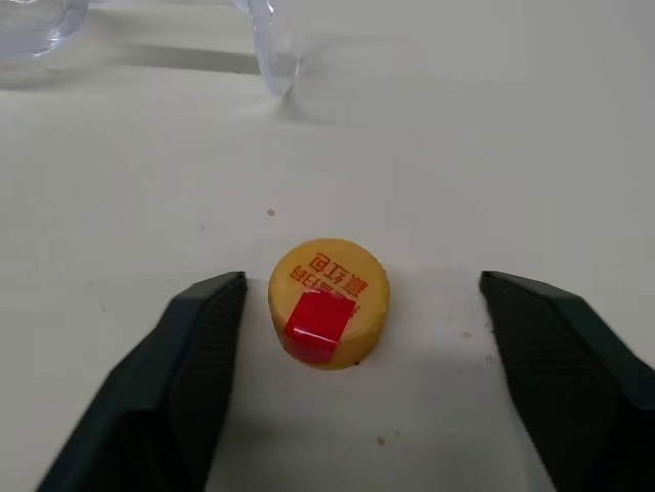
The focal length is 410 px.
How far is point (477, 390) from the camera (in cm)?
9.2
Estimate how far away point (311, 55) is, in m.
0.16
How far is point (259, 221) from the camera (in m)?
0.12
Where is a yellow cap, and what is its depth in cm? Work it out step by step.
Pixel: (330, 302)
Opposite edges: (329, 239), (329, 368)
Size in the image = 368 - 239 = 129 px
Real size ≈ 3.0 cm
Distance = focal length * real size / size in the image = 410 * 3.0 / 129 = 9.5 cm
